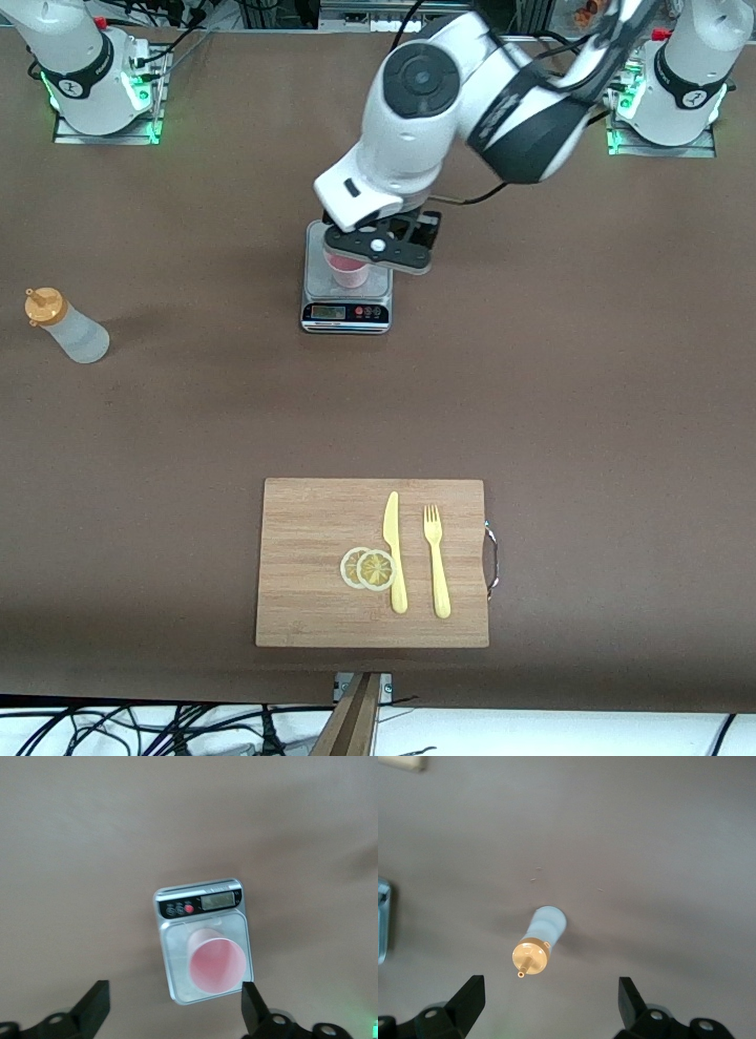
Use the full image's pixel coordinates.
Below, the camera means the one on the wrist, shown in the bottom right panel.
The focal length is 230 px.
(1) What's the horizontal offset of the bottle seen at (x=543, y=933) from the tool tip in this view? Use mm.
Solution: Looks like 27 millimeters to the left.
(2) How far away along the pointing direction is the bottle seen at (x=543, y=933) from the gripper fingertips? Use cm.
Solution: Looks like 20.5 centimeters.
